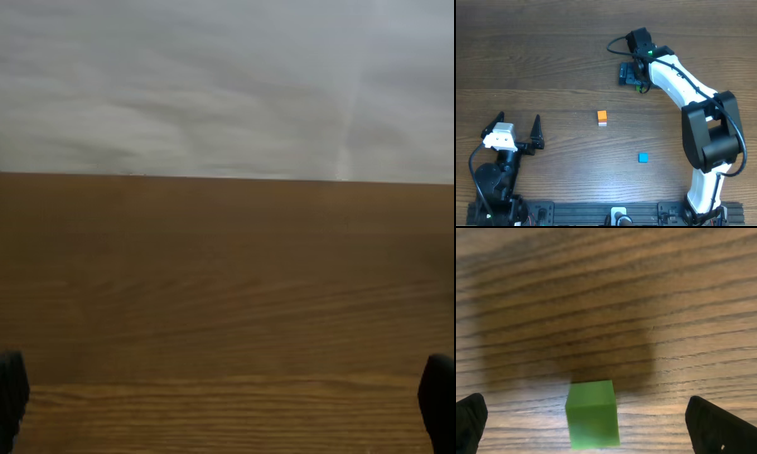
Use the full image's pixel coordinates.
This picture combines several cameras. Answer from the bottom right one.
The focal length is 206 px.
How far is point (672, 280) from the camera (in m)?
0.12
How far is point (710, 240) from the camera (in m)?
0.11
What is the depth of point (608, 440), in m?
0.11
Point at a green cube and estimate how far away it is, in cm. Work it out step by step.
Location: (593, 415)
Endpoints: (566, 417), (616, 412)
Apparent size = sqrt((616 - 566)**2 + (417 - 412)**2) = 50 px
True size ~ 2.6 cm
Distance = focal length * true size / apparent size = 206 * 2.6 / 50 = 10.7 cm
